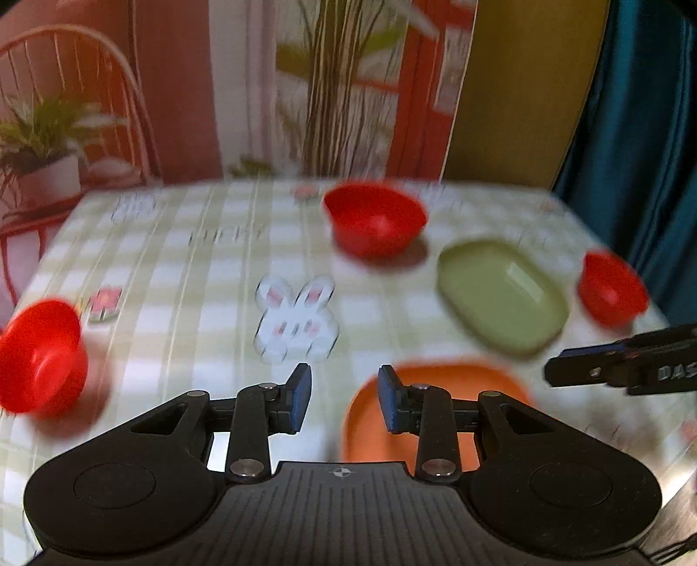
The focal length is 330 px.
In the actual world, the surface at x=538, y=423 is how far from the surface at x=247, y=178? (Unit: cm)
They're about 52.4 cm apart.
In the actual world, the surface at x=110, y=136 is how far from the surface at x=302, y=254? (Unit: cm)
They're about 36.5 cm apart.
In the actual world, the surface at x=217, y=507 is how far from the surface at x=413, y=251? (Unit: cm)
They're about 35.3 cm apart.
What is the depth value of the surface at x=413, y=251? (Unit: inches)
About 14.7 in.
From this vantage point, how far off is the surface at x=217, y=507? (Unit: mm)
Looks like 46 mm.
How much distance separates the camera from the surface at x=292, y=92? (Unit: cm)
Around 39.4 cm.
